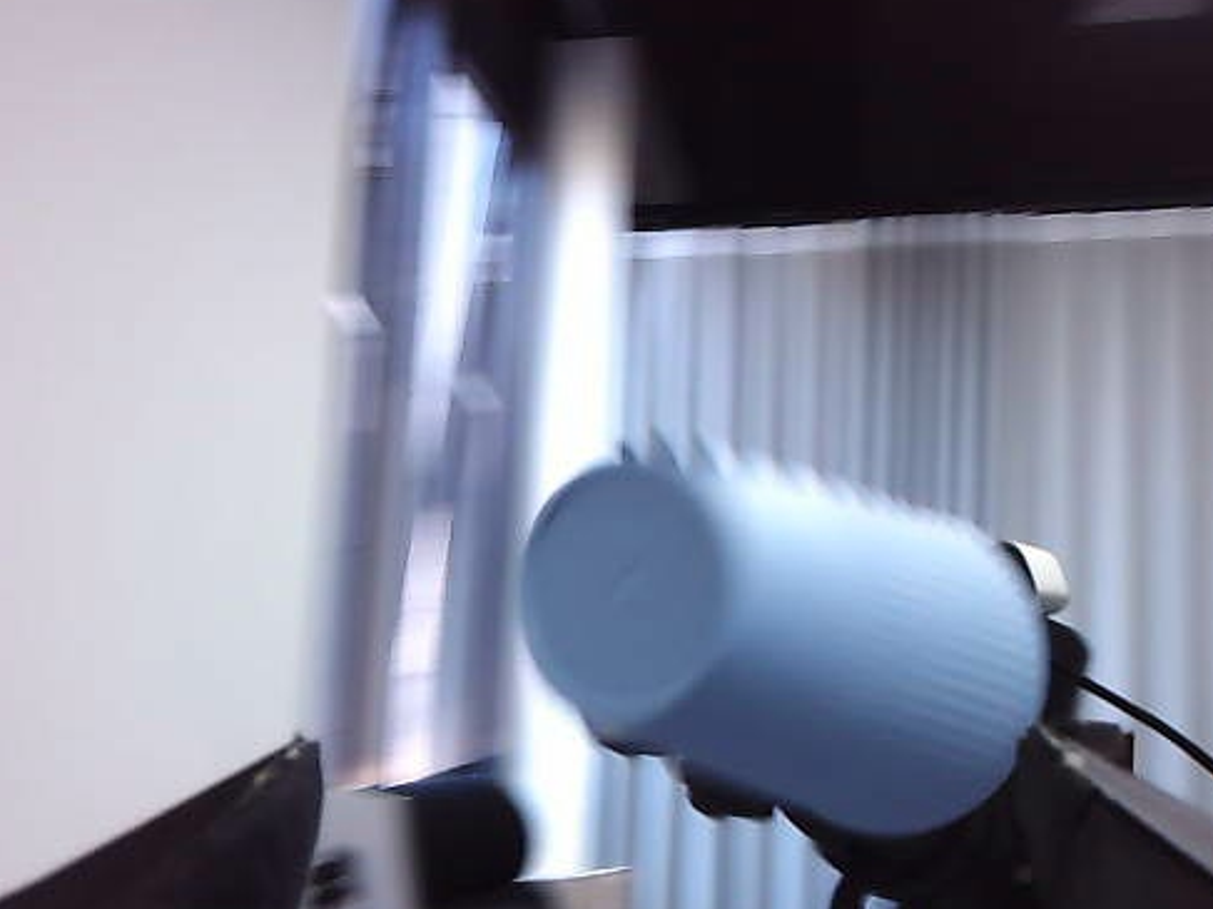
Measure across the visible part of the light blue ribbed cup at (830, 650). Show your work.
Real size ≈ 12.1 cm
Endpoints: (526, 549), (1034, 718)
Size in the image = √((1034 − 526)² + (718 − 549)²) = 535 px
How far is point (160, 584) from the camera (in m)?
1.287
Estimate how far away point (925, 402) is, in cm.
332.2
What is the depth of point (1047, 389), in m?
3.257
